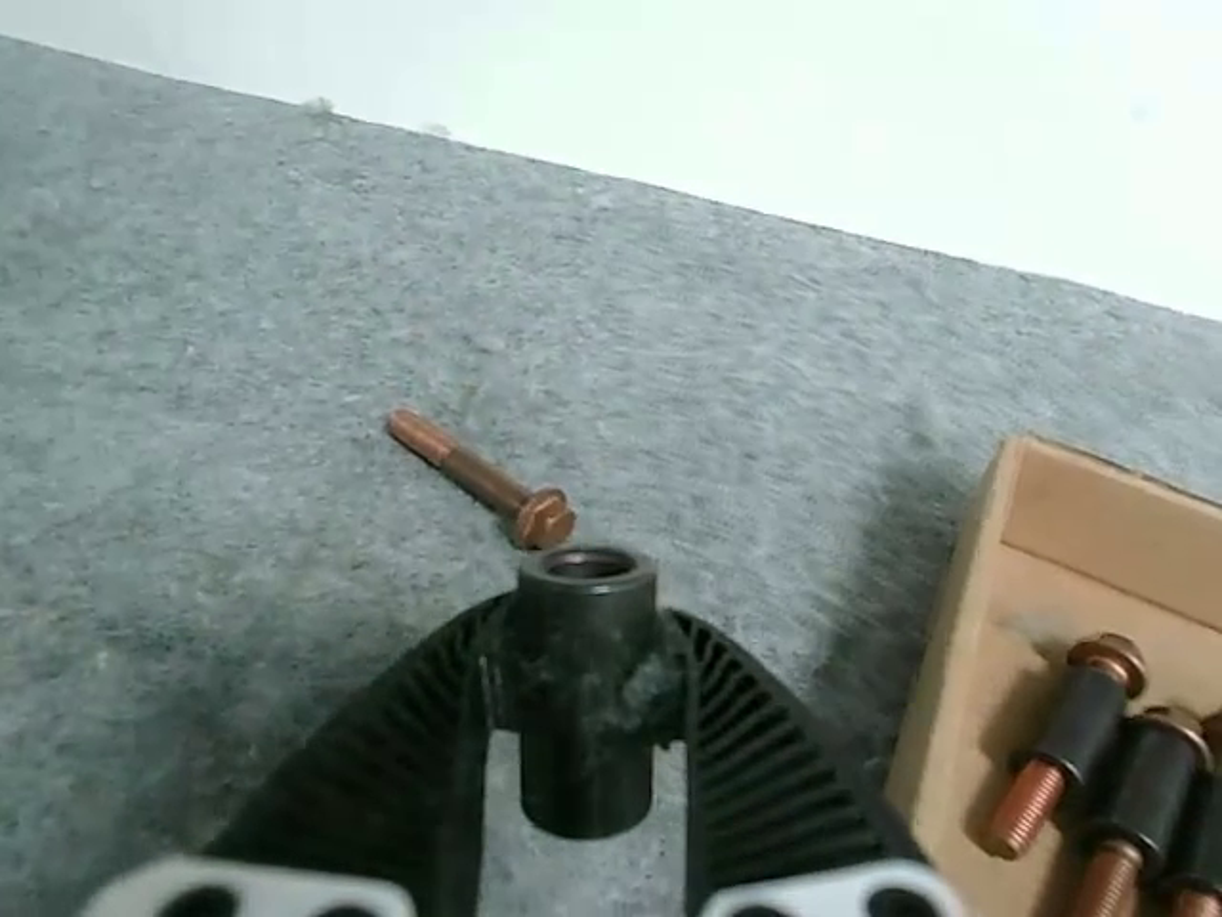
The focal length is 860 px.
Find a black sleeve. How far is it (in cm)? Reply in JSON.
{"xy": [587, 690], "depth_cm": 10.7}
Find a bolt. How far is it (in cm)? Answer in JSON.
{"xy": [482, 480], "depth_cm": 25.6}
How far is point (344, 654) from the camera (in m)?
0.215
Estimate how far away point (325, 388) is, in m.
0.288
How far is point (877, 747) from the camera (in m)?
0.219
